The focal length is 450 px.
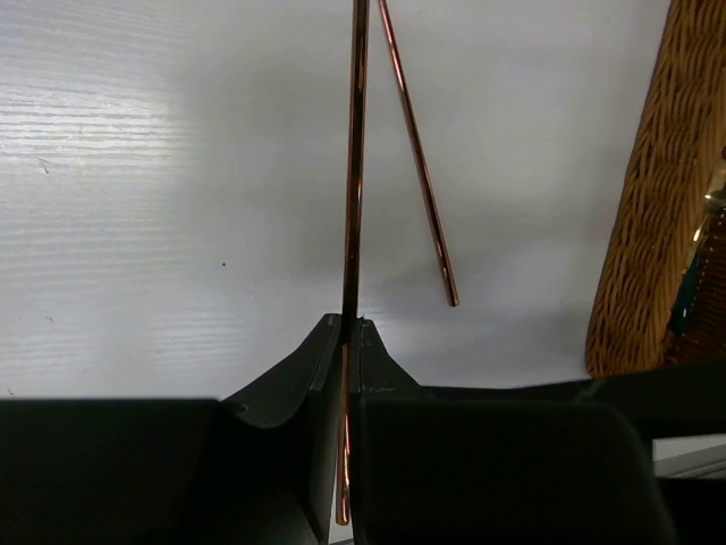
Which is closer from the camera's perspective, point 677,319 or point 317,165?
point 317,165

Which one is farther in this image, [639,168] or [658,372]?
[639,168]

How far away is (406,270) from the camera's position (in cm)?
30.0

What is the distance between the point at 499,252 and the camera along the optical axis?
1.052 ft

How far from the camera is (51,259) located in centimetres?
23.0

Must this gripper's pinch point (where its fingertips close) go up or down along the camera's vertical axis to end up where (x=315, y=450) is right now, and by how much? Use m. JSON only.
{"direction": "down", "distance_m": 0.018}

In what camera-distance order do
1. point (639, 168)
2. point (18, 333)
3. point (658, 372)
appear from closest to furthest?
point (658, 372) < point (18, 333) < point (639, 168)

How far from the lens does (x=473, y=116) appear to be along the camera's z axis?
282 millimetres

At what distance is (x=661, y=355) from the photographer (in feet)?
1.29

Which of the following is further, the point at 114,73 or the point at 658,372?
the point at 114,73

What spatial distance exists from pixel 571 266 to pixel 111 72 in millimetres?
327

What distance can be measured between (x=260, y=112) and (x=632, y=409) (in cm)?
21.7

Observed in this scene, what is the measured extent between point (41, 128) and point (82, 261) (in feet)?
0.22

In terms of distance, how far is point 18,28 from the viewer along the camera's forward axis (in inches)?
7.79

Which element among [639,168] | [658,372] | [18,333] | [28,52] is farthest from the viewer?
[639,168]

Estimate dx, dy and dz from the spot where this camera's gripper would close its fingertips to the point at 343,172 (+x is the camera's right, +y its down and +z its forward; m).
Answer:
(-0.006, -0.079, 0.116)

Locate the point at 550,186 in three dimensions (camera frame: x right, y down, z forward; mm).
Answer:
(134, -64, 317)

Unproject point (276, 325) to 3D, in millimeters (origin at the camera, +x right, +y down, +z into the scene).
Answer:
(-55, 31, 282)

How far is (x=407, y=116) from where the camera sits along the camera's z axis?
267mm

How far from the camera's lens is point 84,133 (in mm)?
218

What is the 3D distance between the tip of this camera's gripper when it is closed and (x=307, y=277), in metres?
0.13

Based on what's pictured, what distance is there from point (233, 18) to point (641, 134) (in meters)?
0.29

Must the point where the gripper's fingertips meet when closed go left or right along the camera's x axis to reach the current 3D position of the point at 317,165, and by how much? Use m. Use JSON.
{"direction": "left", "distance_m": 0.021}

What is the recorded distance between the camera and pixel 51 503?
3.0cm

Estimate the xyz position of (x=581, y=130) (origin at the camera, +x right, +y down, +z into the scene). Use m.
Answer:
(0.154, -0.103, 0.311)

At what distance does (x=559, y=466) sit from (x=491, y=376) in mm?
343

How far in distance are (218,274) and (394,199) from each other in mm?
116
